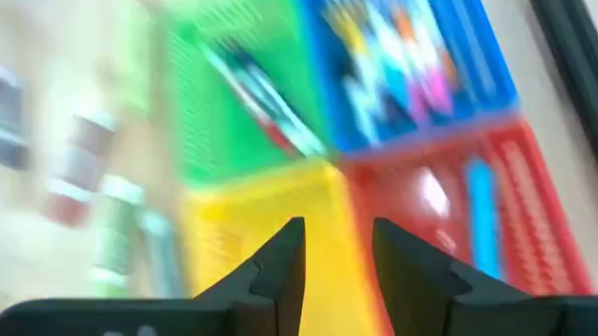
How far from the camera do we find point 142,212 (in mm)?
308

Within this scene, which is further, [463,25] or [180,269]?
[180,269]

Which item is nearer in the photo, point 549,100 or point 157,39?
point 549,100

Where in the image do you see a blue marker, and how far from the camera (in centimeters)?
(476,220), 21.5 centimeters

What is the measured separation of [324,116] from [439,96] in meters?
0.089

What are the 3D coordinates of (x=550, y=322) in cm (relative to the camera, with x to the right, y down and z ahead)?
(2.9, 1.8, 3.6)

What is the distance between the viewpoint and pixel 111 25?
36.2 centimetres

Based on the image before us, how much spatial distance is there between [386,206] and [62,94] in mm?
361

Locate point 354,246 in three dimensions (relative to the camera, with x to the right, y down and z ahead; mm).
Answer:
(35, 49, 201)

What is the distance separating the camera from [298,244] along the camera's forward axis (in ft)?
0.275

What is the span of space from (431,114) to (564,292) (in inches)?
5.36

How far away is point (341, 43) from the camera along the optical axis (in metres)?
0.275

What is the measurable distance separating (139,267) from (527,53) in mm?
371

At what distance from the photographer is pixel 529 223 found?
191 millimetres

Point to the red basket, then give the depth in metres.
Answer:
(529, 230), 0.190 metres

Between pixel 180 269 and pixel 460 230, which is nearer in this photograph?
pixel 460 230

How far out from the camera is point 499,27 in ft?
0.838

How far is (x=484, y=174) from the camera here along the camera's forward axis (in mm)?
218

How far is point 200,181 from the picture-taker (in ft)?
0.808
